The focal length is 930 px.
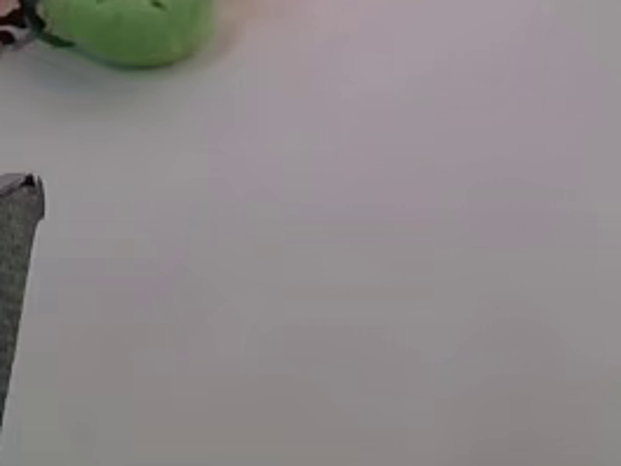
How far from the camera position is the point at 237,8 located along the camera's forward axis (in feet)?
0.981

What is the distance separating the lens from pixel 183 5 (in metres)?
0.267

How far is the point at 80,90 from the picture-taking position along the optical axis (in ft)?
0.875

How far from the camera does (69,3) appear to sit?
0.268m

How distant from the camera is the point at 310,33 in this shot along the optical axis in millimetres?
281

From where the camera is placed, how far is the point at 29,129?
25.3 cm

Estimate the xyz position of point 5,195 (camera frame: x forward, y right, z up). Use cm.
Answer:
(9.1, -3.0, 0.4)

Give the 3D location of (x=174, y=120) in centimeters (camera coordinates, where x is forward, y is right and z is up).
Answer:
(24.9, -3.7, 3.1)

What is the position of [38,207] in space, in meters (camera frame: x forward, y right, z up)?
(0.101, -0.030, 0.003)

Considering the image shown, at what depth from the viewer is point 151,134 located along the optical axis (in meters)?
0.245

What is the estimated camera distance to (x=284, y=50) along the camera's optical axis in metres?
0.274

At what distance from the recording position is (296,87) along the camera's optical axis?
0.840ft
